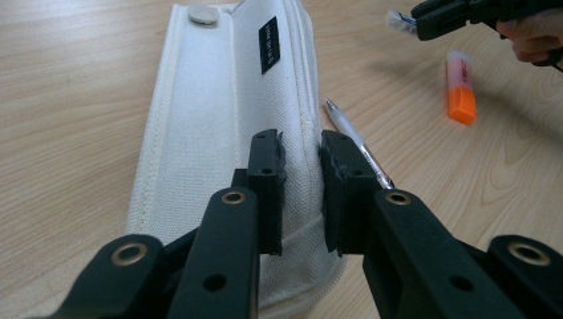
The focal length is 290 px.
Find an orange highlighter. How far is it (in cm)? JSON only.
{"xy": [462, 112], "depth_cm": 27.9}
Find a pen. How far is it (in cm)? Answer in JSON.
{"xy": [336, 116], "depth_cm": 23.6}
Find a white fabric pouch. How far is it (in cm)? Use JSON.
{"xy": [237, 89], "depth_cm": 21.0}
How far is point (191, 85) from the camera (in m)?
0.210
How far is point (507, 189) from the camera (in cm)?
24.7
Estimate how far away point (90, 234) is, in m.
0.149
